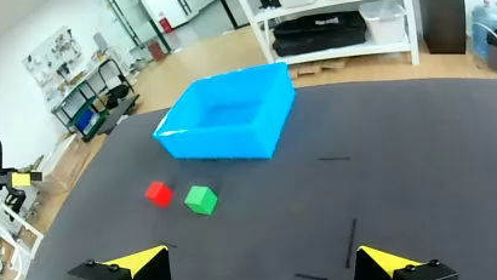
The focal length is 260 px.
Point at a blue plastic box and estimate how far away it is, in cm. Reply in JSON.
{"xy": [229, 115], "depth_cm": 51.2}
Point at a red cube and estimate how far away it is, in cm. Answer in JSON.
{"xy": [159, 194], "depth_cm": 40.1}
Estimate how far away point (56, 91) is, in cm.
316.0
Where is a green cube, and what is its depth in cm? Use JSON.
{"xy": [200, 200], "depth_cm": 35.0}
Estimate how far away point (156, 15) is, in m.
3.60
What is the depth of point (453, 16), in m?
1.23
